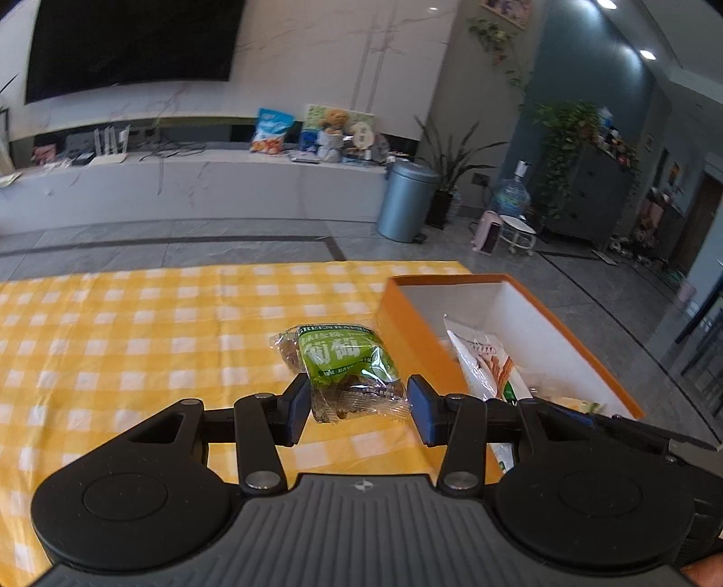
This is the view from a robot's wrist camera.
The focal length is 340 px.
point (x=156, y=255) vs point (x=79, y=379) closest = point (x=79, y=379)
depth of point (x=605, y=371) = 330 millimetres
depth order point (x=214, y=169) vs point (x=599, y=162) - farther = point (x=599, y=162)
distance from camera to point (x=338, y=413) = 140 millimetres
